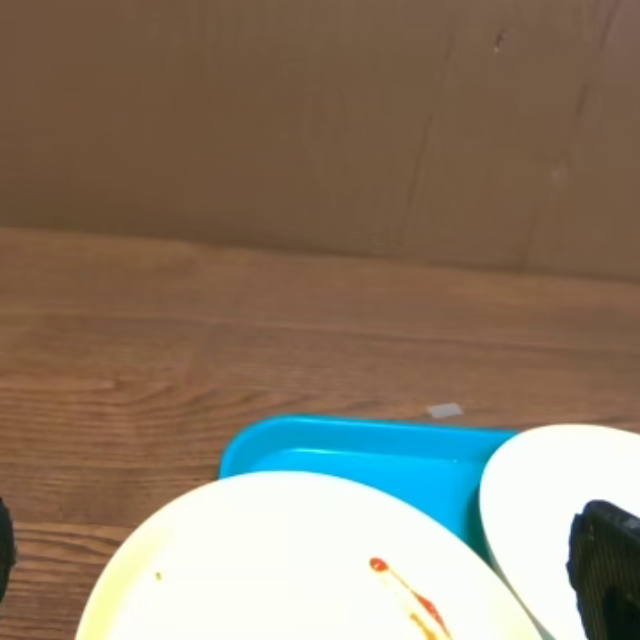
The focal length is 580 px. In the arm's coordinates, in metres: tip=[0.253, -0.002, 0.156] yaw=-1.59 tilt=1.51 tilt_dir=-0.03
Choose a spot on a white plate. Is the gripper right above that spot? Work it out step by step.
White plate: pixel (244, 566)
Where the gripper would land: below the picture
Error right in the picture: about -0.002 m
Error up in the picture: about 0.110 m
Picture right, in the arm's axes = (cos(yaw), sin(yaw)) = (cos(-1.59), sin(-1.59)) = (-0.019, -1.000)
Picture up, in the arm's axes = (-sin(yaw), cos(yaw)) = (1.000, -0.019)
Move = error right * picture right + error up * picture up = -0.002 * (-0.019, -1.000) + 0.110 * (1.000, -0.019) = (0.110, 0.000) m
New position = tip + move = (0.253, -0.002) + (0.110, 0.000) = (0.363, -0.002) m
Length of the move = sqrt(0.110^2 + 0.000^2) = 0.110 m
Lined up (within 0.02 m)? 0.110 >= 0.02, so no
